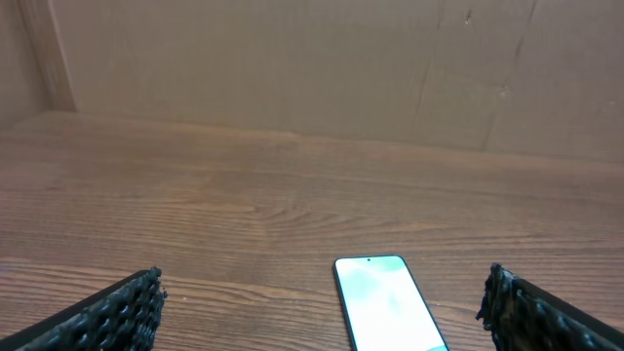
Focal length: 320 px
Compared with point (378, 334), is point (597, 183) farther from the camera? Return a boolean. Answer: true
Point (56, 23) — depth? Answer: 21.6 inches
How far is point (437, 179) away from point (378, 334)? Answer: 12.0 inches
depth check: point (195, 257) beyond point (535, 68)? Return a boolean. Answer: false
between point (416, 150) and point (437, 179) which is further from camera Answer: point (416, 150)
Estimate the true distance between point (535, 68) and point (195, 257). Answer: 24.2 inches
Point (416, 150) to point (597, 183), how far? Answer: 11.7 inches
